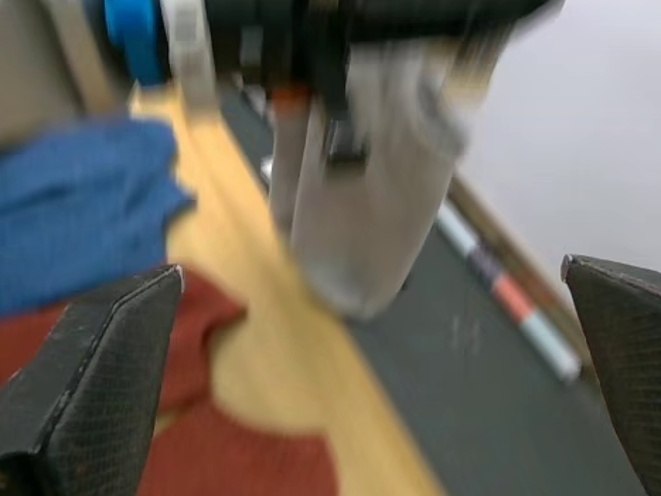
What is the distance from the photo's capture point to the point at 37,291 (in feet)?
1.08

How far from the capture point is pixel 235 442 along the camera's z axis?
297mm

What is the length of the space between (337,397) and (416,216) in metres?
0.12

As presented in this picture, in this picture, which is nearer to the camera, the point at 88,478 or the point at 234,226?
the point at 88,478

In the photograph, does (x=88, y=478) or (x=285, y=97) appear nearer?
(x=88, y=478)

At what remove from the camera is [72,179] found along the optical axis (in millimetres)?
394

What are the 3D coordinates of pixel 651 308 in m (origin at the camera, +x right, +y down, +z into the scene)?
(0.045, 0.008, 0.078)

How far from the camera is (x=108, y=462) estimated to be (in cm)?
7.1

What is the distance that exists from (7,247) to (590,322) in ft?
1.14

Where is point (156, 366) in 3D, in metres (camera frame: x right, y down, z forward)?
(-0.028, 0.019, 0.091)

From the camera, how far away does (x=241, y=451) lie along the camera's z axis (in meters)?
0.29

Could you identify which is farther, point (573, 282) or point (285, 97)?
point (285, 97)

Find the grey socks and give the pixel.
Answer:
(364, 196)

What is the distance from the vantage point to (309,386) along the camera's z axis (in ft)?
1.08

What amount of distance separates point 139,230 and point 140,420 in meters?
0.32

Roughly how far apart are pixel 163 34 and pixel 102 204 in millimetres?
249

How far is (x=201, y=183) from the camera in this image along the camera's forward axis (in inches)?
16.84

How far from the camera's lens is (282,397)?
321 mm
